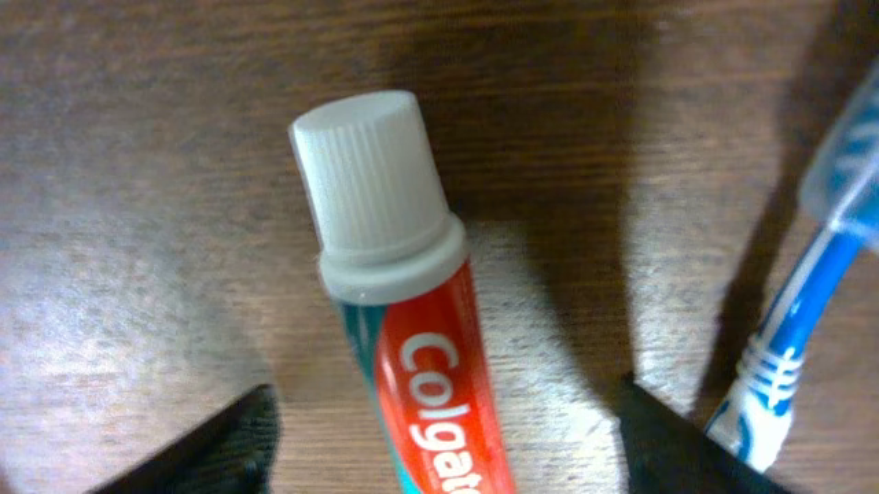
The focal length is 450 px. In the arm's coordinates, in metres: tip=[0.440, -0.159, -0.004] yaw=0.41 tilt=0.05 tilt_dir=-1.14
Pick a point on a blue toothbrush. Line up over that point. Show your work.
Blue toothbrush: at (749, 424)
Spot straight below the gripper: (434, 408)
Gap right in the image ≈ 0.061 m
Gap up in the image ≈ 0.005 m, ignoring height (the point only appears below the landing spot because of the viewpoint)
Image right, in the arm's axes = (cos(yaw), sin(yaw)) = (cos(0.41), sin(0.41)) = (0.917, 0.399)
Image up, in the arm's axes = (-sin(yaw), cos(yaw)) = (-0.399, 0.917)
Move = gap right * image right + gap up * image up = 0.061 * (0.917, 0.399) + 0.005 * (-0.399, 0.917) = (0.054, 0.029) m
Goal = tip + move = (0.440, -0.159) + (0.054, 0.029) = (0.494, -0.130) m
Distance to move = sqrt(0.054^2 + 0.029^2) = 0.061 m
Lined up before moving (within 0.02 m)? 0.061 >= 0.02, so no
